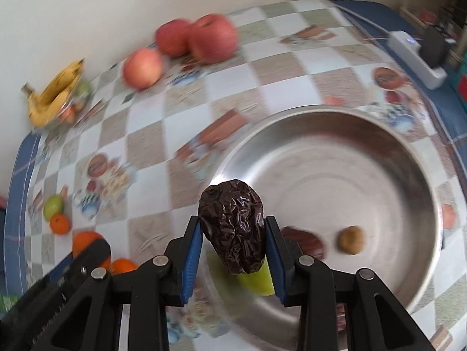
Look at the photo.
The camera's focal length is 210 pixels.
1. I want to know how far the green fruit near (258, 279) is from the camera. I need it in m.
0.140
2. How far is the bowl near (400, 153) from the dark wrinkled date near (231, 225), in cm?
17.5
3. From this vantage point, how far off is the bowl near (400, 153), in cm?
15.0
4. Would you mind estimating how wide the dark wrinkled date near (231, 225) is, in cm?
3.4
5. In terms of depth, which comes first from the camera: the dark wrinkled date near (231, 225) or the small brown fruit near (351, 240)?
dark wrinkled date
